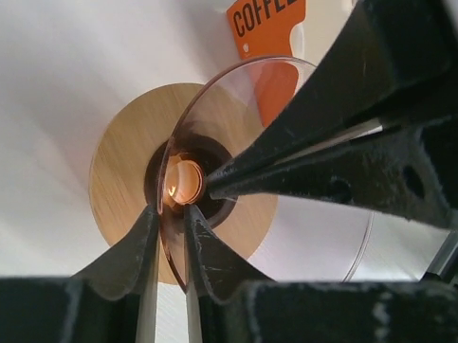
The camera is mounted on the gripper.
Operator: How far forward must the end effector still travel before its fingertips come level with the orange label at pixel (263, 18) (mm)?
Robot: 229
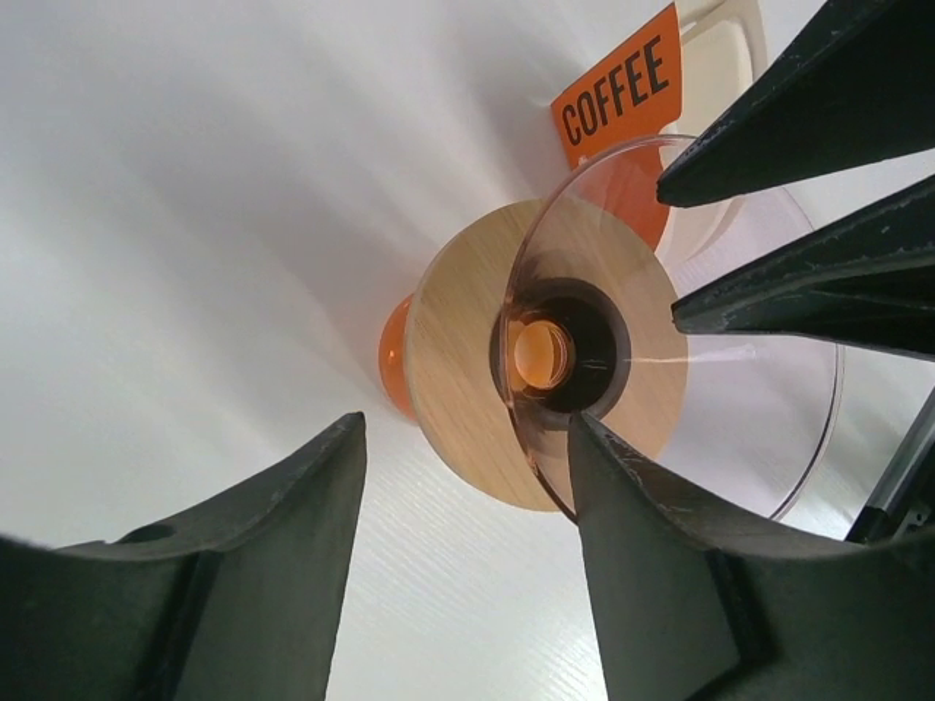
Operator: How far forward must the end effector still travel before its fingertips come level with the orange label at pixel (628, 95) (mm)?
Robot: 221
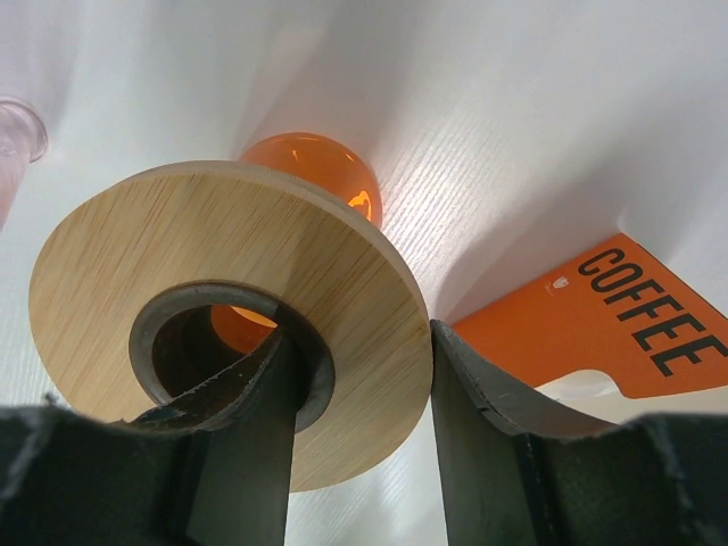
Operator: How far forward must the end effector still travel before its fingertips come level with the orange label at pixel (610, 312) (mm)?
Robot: 38
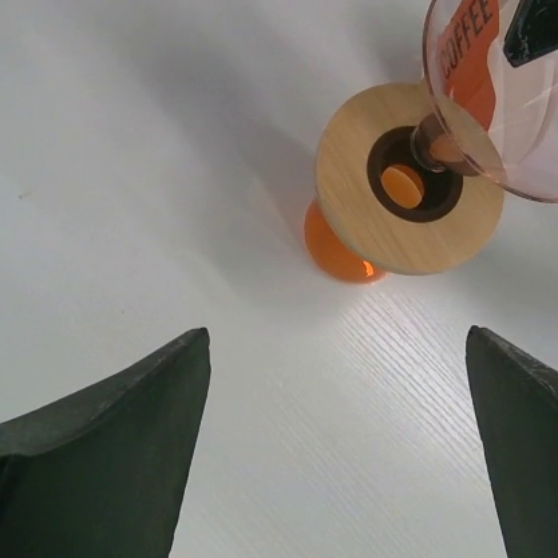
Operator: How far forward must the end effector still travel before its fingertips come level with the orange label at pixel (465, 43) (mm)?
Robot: 192
